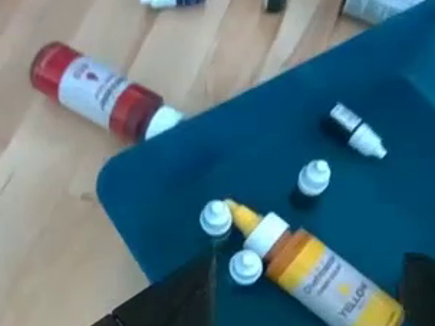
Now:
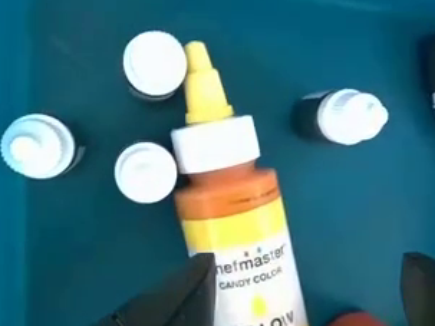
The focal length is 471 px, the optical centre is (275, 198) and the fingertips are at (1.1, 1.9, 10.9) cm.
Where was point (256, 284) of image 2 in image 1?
[332, 281]
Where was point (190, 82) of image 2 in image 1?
[234, 218]
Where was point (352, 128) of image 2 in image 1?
[318, 182]
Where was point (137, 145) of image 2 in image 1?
[233, 256]
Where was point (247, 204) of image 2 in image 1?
[299, 247]
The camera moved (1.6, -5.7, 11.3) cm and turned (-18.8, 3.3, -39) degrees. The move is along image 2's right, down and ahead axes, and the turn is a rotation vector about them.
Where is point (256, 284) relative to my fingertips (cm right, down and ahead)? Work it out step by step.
In image 1: (332, 281)
Lens distortion: small
With the camera's turn undone = (332, 281) rotated by (18.8, -3.3, 39) degrees = (293, 145)
Parallax in y = 145 - 284 = -139 px
Pixels from centre = 145 - 198 = -53 px
Depth = (focal length * move down - pixels from centre * move ahead) / parallax = (471 * (-5.7) - (-53) * 11.3) / (-139) = (-2684.7 - (-598.9)) / (-139) = -2085.8 / (-139) = 15.0 cm
Right of the camera = (x - centre x) * depth / focal length = (256 - 275) * 15.0 / 471 = -0.6 cm
Down from the camera = (y - centre y) * depth / focal length = (284 - 198) * 15.0 / 471 = 2.7 cm
Offset = (right, down, depth) - fingertips = (-0.6, 2.7, 15.0) - (1.1, 1.9, 10.9) = (-1.7, 0.8, 4.1) cm
If I closed now, would that point be between the fingertips? no
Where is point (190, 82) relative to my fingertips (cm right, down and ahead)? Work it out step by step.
In image 1: (234, 218)
Lens distortion: small
With the camera's turn undone = (234, 218) rotated by (18.8, -3.3, 39) degrees = (255, 29)
Parallax in x = 255 - 190 = 65 px
Pixels from centre = 255 - 275 = -20 px
Depth = (focal length * move right - pixels from centre * move ahead) / parallax = (471 * 1.6 - (-20) * 11.3) / 65 = (753.6 - (-226)) / 65 = 979.6 / 65 = 15.1 cm
Right of the camera = (x - centre x) * depth / focal length = (190 - 275) * 15.1 / 471 = -2.7 cm
Down from the camera = (y - centre y) * depth / focal length = (82 - 198) * 15.1 / 471 = -3.7 cm
Offset = (right, down, depth) - fingertips = (-2.7, -3.7, 15.1) - (1.1, 1.9, 10.9) = (-3.8, -5.6, 4.2) cm
If I closed now, would that point be between the fingertips? no
